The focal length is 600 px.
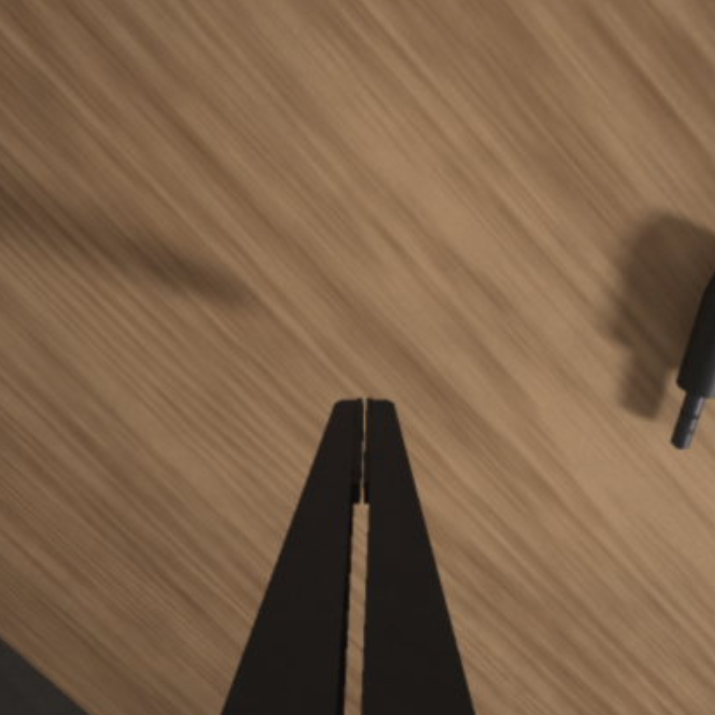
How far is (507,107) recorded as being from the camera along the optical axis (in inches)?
4.00

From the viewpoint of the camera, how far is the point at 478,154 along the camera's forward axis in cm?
10.7

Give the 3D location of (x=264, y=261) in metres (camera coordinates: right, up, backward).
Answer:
(-0.021, 0.022, -0.136)

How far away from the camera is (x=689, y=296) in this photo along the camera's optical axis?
10.5 cm

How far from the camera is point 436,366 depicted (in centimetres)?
13.2

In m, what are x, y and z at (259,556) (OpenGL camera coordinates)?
(-0.030, -0.061, -0.189)

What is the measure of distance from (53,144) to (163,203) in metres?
0.030

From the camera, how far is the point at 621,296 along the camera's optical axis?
0.110 m

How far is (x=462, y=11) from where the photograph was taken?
0.097 meters

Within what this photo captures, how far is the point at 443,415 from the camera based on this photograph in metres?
0.138

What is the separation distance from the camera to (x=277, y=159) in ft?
0.404

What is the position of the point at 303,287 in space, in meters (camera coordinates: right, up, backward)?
(-0.012, 0.016, -0.136)

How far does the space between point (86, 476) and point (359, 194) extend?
13.9 cm

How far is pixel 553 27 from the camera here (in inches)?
3.67
